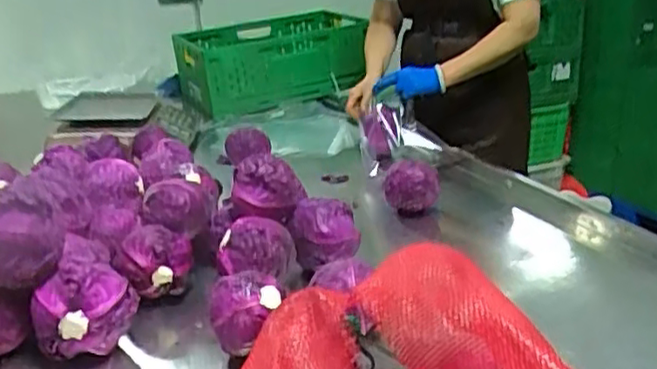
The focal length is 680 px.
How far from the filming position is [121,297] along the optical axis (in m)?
0.90

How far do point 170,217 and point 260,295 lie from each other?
0.28 meters

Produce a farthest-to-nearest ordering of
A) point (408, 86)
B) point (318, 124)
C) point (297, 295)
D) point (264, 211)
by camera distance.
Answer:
point (318, 124) → point (408, 86) → point (264, 211) → point (297, 295)

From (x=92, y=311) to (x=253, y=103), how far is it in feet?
4.76

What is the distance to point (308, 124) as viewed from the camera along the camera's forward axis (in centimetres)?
223.2

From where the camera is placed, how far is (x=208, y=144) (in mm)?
2312

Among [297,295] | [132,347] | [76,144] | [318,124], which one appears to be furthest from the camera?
[318,124]

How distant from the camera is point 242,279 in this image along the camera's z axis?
35.16 inches

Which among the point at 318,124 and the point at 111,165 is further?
the point at 318,124

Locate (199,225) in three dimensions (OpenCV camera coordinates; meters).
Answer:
(-0.215, 0.069, 1.128)

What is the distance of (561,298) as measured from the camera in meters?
1.17

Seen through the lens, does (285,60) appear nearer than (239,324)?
No

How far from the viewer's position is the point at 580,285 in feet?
3.83

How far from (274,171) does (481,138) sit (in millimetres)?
1048

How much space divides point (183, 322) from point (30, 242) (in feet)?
0.88

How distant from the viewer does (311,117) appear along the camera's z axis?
2.22m

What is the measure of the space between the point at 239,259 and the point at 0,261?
338mm

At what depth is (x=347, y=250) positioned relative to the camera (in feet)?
3.80

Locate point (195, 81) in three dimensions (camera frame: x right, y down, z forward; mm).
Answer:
(-393, -305, 2004)

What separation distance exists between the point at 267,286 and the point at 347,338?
0.18m

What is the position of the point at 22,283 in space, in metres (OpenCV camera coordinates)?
(-0.392, 0.127, 0.867)

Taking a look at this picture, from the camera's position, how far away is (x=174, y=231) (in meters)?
1.07

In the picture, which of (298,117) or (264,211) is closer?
(264,211)
